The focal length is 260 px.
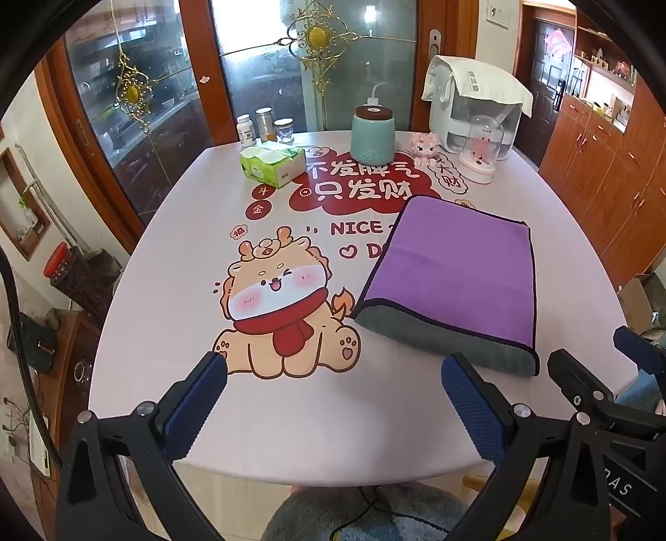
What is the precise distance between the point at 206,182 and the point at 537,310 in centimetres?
80.6

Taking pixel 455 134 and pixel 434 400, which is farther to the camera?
pixel 455 134

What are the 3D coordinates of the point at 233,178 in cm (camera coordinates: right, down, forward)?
(-25.3, -26.9, 59.2)

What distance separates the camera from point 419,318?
0.332 meters

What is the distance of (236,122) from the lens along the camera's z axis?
706 mm

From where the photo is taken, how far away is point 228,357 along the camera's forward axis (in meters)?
0.329

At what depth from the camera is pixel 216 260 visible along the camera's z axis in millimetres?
433

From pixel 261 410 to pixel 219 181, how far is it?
565mm

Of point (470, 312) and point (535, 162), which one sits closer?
point (470, 312)

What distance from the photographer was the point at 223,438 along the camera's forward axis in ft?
0.867

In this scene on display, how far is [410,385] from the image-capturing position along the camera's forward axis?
296mm

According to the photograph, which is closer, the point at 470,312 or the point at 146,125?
the point at 470,312

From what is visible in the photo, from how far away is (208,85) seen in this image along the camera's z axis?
0.562 metres

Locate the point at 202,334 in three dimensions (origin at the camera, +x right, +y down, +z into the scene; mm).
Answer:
(-195, 80, 350)

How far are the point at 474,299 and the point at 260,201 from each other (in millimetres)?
457

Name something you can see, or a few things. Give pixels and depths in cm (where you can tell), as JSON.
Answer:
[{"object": "tissue pack", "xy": [273, 165], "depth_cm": 49.7}, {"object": "purple towel", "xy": [453, 266], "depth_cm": 39.2}, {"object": "pink table", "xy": [175, 300], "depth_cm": 38.7}, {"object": "teal canister", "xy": [372, 135], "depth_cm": 51.2}, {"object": "glass dome", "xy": [483, 151]}, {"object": "white appliance", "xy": [470, 104], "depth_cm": 48.9}]

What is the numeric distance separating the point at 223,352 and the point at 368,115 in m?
0.553

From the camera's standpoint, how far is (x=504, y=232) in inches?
16.96
